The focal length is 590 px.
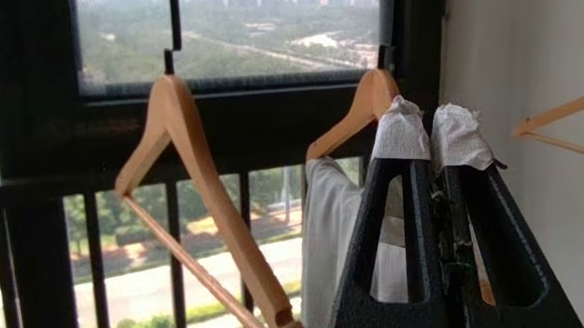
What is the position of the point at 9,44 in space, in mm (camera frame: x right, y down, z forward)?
(-416, -180, 937)

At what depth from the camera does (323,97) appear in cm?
113.6

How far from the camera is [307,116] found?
1.14 metres

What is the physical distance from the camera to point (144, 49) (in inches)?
39.93

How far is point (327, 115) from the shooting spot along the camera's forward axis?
1.14 meters

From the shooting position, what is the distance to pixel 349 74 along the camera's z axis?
1.16 metres

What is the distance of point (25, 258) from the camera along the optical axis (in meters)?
1.03

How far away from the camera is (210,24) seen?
1038 millimetres

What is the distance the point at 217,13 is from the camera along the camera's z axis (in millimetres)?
1038

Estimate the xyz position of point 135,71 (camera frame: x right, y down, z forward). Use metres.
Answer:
(-0.255, -0.155, 1.020)

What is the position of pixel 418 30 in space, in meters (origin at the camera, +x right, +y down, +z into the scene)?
(0.254, -0.268, 1.151)

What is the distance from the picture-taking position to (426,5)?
3.749 feet
